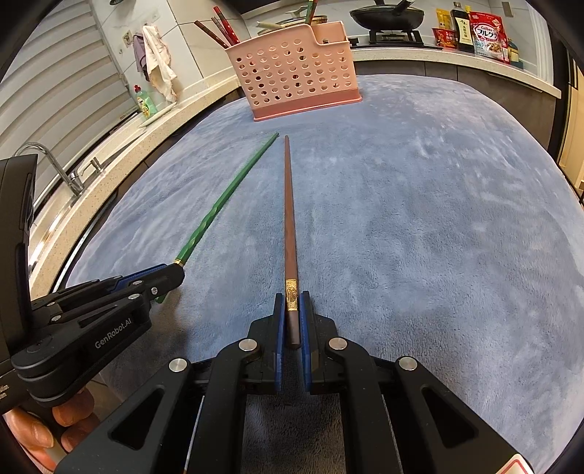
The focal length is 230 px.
Estimate the true distance between the brown chopstick at (289, 204) and the spot at (317, 333). Reply in plain English.
A straight line from the brown chopstick at (289, 204) to the spot at (317, 333) would be 0.113 m long.
From the camera, how far is the brown chopstick at (289, 204)? Reply in plain English.
The distance between the lens and the brown chopstick at (289, 204) is 0.177 m.
For this image, determine the depth of the spot at (204, 333). Reply in plain English.
Along the camera's viewing axis, the spot at (204, 333) is 0.128 m out.
From the camera, how far is the spot at (327, 350)? Reply in plain English.
The photo places the spot at (327, 350) at a depth of 0.076 m.
how far is it the spot at (327, 350) to the spot at (249, 278)
Reply in plain English.
Between the spot at (327, 350) and the spot at (249, 278), the distance is 0.082 m.
In this picture, how far from the camera is the spot at (159, 308)? Reply in plain English.
The camera sees the spot at (159, 308) at a depth of 0.151 m.
